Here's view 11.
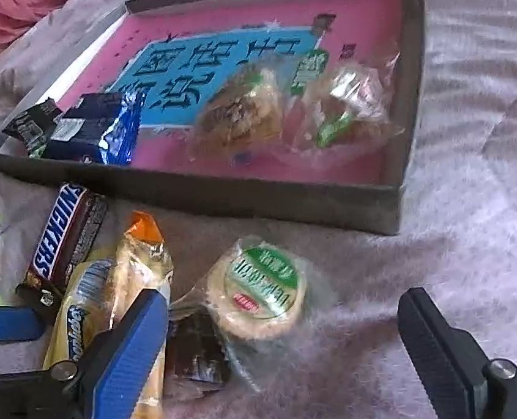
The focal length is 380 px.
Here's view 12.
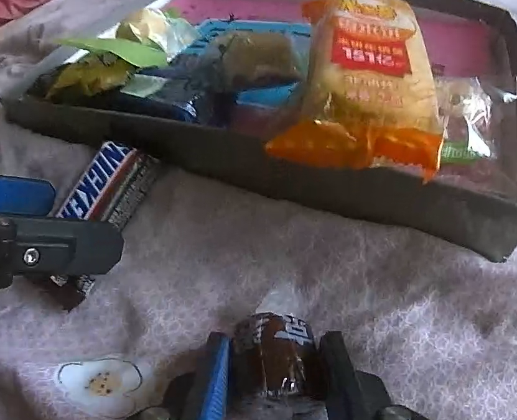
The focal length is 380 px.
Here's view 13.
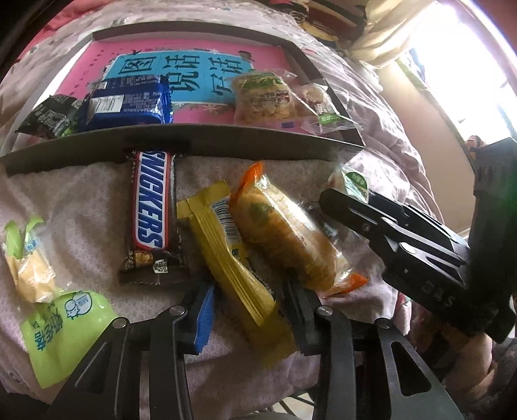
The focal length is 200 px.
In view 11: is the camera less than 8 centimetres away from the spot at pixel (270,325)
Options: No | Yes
No
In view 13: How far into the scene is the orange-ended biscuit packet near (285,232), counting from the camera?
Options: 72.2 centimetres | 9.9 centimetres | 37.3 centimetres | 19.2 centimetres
9.9 centimetres
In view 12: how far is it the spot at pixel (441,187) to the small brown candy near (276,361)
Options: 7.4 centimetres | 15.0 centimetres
7.4 centimetres
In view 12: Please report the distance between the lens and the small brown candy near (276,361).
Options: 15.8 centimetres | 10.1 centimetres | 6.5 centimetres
10.1 centimetres
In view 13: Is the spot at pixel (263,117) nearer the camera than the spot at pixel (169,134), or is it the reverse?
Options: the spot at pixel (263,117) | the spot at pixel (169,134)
the spot at pixel (169,134)
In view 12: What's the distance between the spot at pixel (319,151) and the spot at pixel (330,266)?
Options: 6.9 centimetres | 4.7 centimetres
4.7 centimetres
